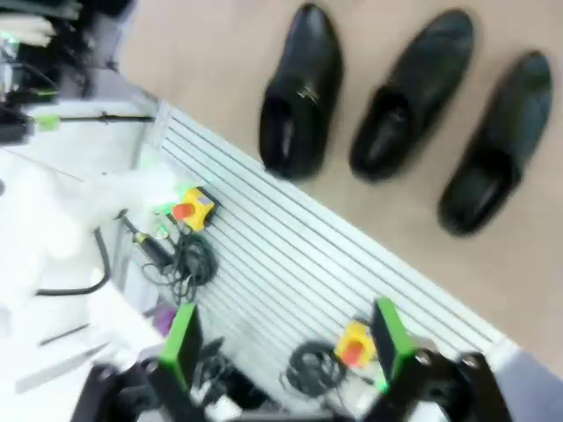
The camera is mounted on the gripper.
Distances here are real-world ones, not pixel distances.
Q: Checking: how far is point <314, 253> from point <32, 81>?
A: Roughly 307.0 cm.
Q: point <462, 204> vs point <314, 253>, which is further away
A: Point <314, 253>.
Q: Distance of point <472, 230> from the lens?
A: Roughly 31.8 cm.
Q: Quick one: depth of point <241, 194>?
A: Roughly 74.1 cm.
